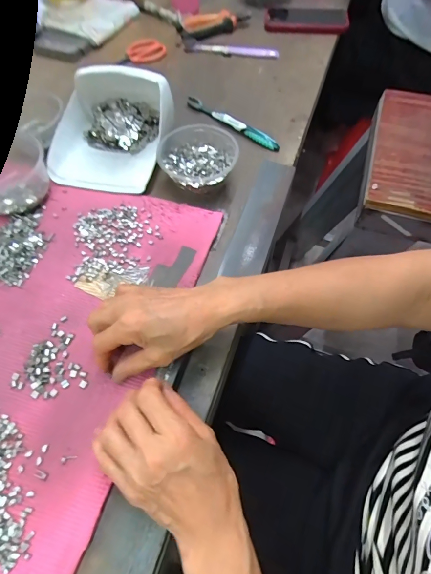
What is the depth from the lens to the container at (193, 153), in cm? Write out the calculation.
Edges: (157, 156), (238, 156)
Physical size parallel to the image plane: about 11.3 cm
Size in pixels = 238 - 157 = 81 px
Focal length: about 340 px
Depth = focal length * physical size / size in pixels = 340 * 11.3 / 81 = 47.4 cm
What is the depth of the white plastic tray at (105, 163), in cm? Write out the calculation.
Edges: (110, 65), (110, 192)
Physical size parallel to the image plane: about 18.1 cm
Size in pixels = 192 - 65 = 127 px
Depth = focal length * physical size / size in pixels = 340 * 18.1 / 127 = 48.5 cm
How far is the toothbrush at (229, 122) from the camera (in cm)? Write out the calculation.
Edges: (187, 98), (279, 148)
Physical size parallel to the image plane: about 16.8 cm
Size in pixels = sqrt((279 - 187)^2 + (148 - 98)^2) = 105 px
Depth = focal length * physical size / size in pixels = 340 * 16.8 / 105 = 54.4 cm
